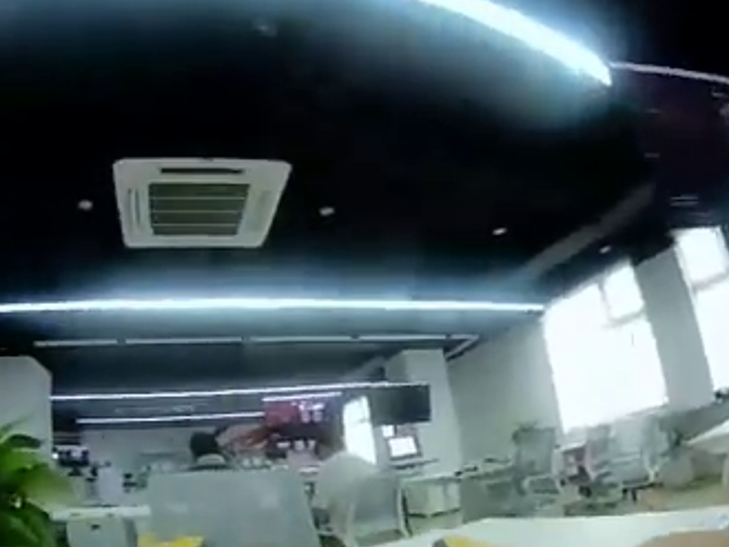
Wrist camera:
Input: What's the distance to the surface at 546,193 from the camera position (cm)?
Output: About 346 cm.
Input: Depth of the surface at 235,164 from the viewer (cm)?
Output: About 232 cm.
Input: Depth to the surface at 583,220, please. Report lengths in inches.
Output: About 155 in.
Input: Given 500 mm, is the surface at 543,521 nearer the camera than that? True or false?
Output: False.
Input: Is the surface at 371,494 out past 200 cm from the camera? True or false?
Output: True.
